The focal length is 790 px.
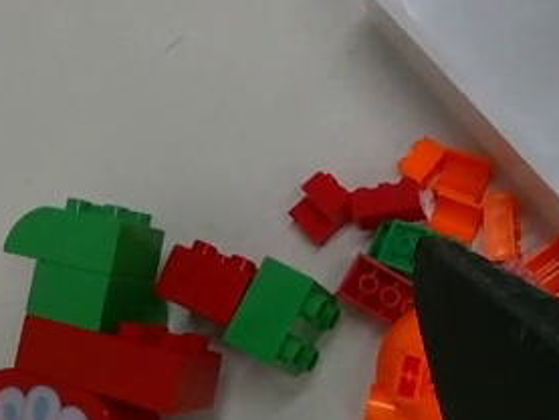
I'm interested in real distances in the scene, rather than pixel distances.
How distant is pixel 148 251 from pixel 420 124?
0.11 metres

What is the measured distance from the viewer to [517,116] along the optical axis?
0.28 m

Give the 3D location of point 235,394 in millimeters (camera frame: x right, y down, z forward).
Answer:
(-16, 66, 285)

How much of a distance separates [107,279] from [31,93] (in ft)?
0.47

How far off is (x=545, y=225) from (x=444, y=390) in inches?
5.76

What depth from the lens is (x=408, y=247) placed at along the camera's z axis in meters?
0.27

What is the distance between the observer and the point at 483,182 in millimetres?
275

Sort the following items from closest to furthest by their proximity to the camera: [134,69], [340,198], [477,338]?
[477,338] < [340,198] < [134,69]

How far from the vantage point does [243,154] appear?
315 millimetres

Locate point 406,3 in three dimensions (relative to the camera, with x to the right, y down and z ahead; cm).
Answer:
(4.9, -8.0, 30.7)

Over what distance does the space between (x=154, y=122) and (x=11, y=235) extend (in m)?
0.09

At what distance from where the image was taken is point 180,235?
313 millimetres

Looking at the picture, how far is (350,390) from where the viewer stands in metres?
0.27

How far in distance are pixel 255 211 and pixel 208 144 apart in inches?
1.46

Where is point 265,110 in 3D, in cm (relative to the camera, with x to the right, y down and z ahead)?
(-0.6, -4.0, 31.8)

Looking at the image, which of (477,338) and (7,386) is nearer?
(477,338)

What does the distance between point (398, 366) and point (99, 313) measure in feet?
0.32

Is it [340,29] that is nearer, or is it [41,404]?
[41,404]

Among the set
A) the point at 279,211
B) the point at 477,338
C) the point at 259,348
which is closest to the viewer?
the point at 477,338

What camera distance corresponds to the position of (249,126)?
0.32 meters

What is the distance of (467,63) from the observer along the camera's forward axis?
0.29 metres

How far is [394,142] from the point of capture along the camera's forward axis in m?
0.30

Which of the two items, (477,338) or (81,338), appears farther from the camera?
(81,338)
